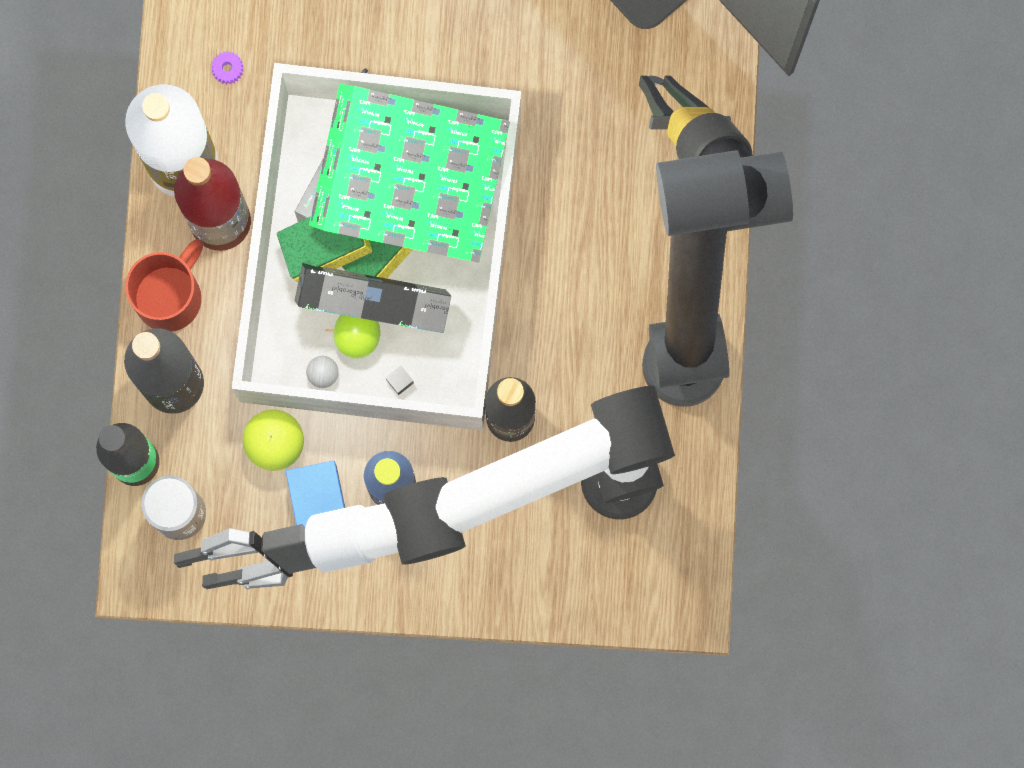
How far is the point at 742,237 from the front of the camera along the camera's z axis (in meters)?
3.966

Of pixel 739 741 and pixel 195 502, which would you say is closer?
pixel 195 502

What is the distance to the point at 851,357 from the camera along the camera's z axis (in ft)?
15.463

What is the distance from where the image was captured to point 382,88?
153.36 inches

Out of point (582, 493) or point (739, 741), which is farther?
point (739, 741)

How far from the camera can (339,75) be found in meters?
3.873

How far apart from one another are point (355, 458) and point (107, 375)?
88.6cm

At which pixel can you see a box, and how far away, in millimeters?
[409,173], 3791 millimeters

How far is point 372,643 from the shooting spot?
15.266 ft

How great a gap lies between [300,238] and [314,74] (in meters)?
0.199

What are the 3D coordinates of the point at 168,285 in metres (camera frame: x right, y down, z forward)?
(-0.423, -0.121, 3.954)

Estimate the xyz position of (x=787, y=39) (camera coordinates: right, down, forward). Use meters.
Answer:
(0.324, -0.405, 3.773)

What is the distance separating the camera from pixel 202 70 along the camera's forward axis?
13.112 ft

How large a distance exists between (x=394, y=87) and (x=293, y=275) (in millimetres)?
260

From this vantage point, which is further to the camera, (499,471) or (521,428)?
(521,428)

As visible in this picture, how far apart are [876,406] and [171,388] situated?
4.372 feet

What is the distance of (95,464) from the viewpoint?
15.389 ft

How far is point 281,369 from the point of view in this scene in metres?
3.940
